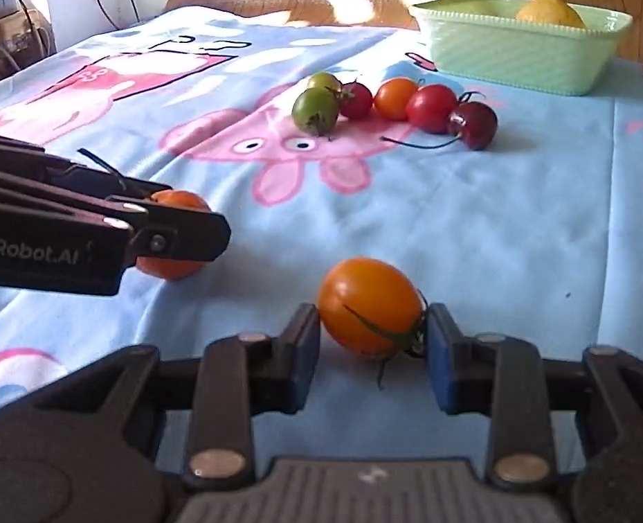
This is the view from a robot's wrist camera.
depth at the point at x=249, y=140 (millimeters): 306
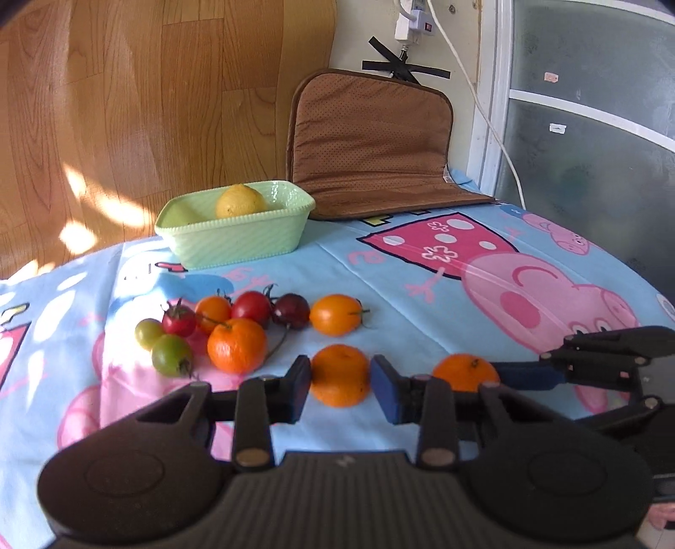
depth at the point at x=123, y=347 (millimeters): 195
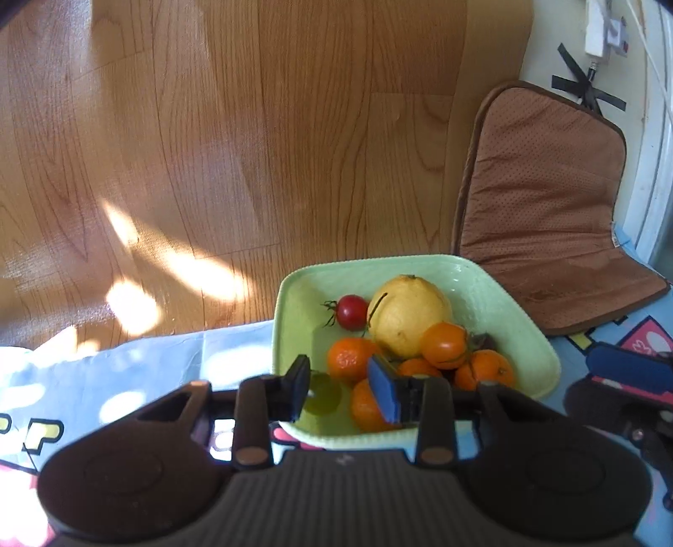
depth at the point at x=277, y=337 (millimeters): 192
